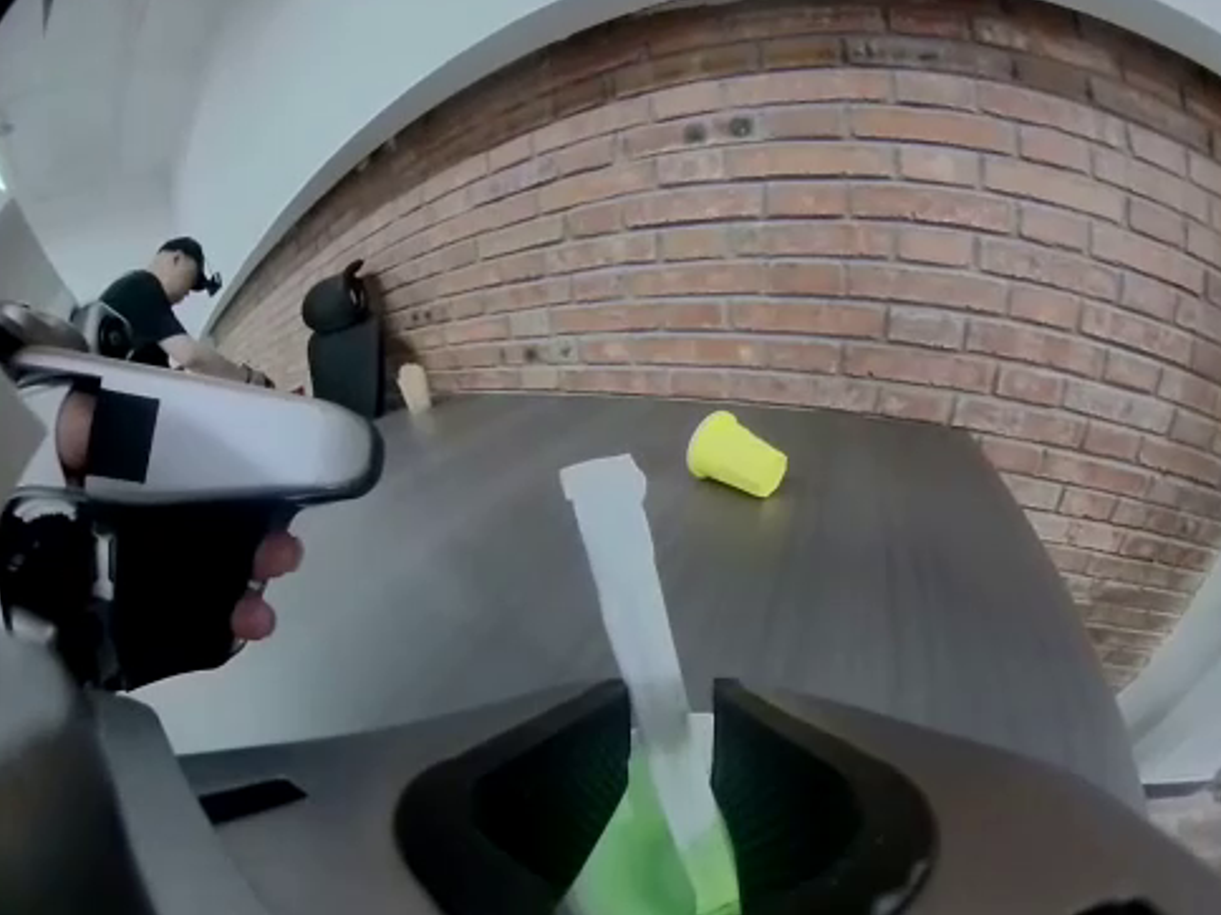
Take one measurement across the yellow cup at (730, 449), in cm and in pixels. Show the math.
Physical size ≈ 9.1 cm
Opposite edges: (692, 437), (785, 468)
Apparent size = √((785 - 692)² + (468 - 437)²) = 98 px
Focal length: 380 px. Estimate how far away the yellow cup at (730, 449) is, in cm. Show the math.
Distance from the camera = focal length × physical size / apparent size = 380 × 9.1 / 98 = 35.3 cm
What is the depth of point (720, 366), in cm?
60.7
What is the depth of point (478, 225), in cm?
64.1
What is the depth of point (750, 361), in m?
0.583
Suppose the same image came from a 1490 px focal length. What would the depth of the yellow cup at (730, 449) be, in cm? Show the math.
Distance from the camera = focal length × physical size / apparent size = 1490 × 9.1 / 98 = 138.4 cm
